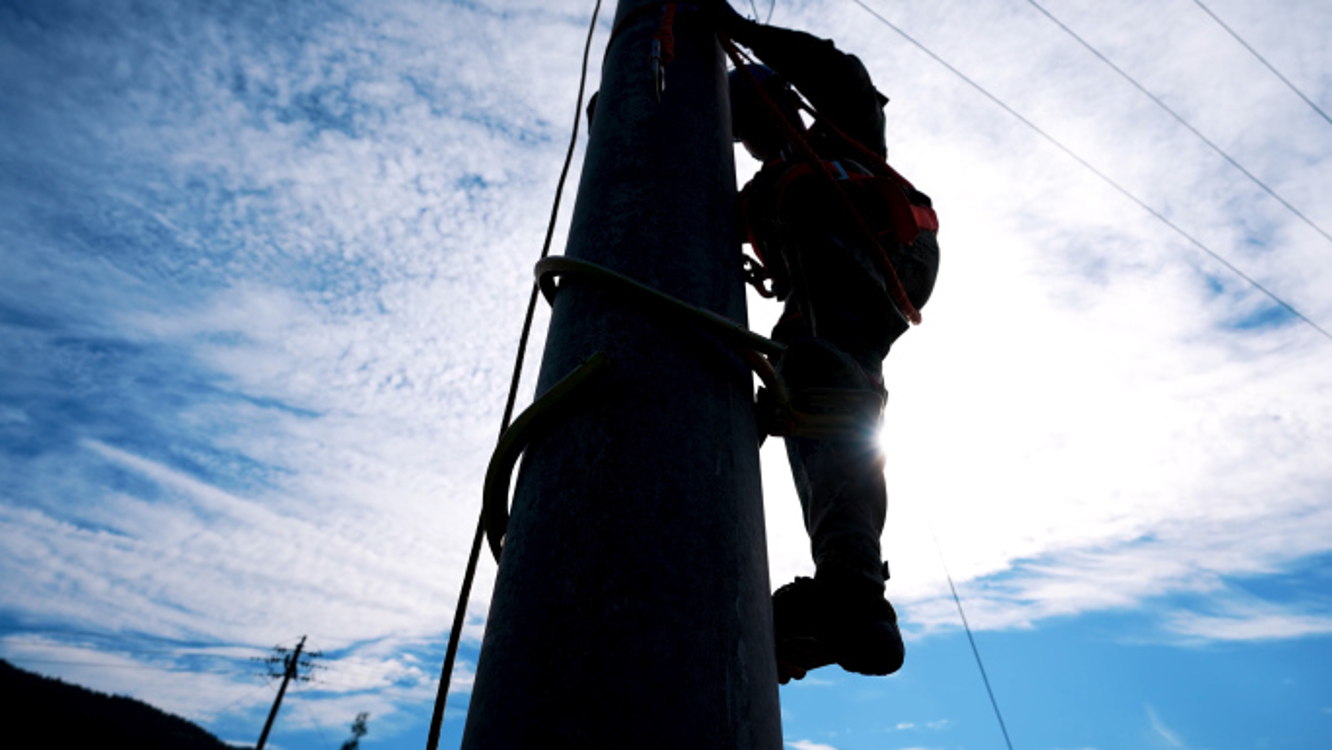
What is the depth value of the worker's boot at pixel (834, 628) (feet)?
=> 5.8 feet
